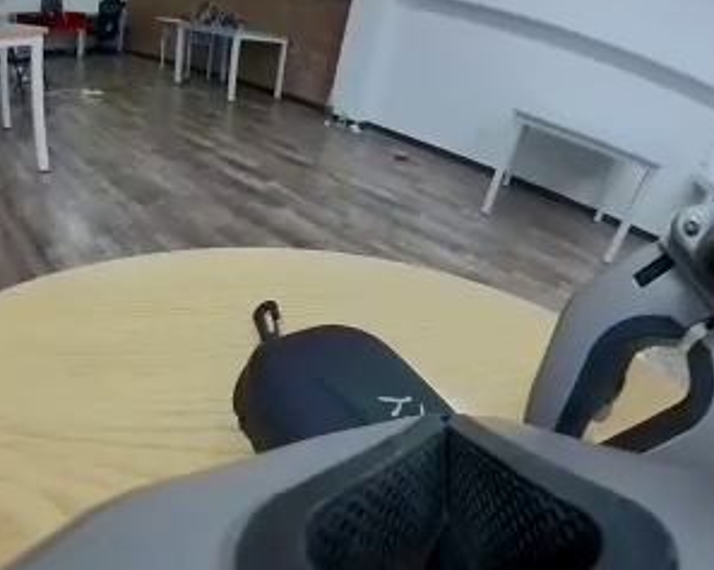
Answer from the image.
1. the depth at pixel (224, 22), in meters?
Around 3.628 meters.
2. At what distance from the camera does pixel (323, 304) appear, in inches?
Around 9.6 inches.
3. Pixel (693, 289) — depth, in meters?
Around 0.095 meters.
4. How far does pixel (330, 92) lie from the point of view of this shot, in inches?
Around 147.2 inches.
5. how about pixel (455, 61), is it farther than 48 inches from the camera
Yes.
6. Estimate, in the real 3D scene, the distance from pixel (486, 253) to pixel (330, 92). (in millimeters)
Around 2863 millimeters.
